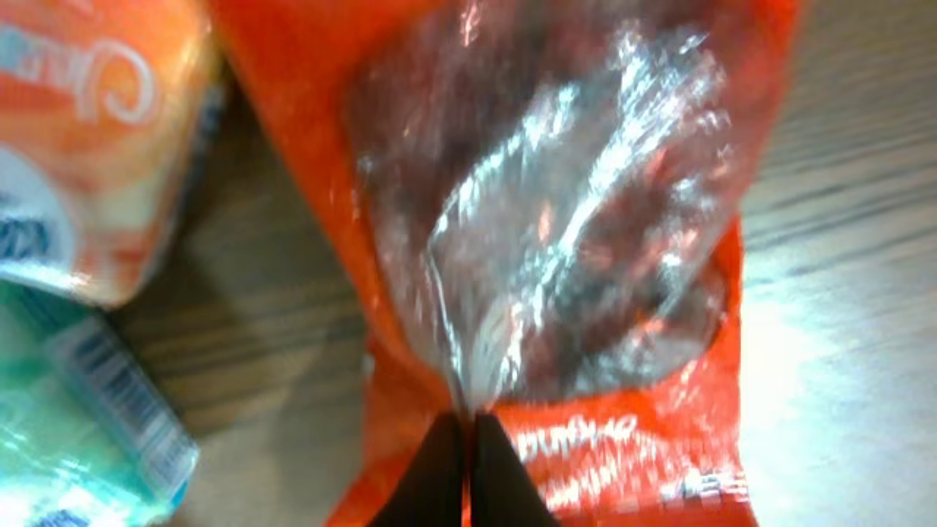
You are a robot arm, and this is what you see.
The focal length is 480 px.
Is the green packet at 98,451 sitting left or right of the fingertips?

left

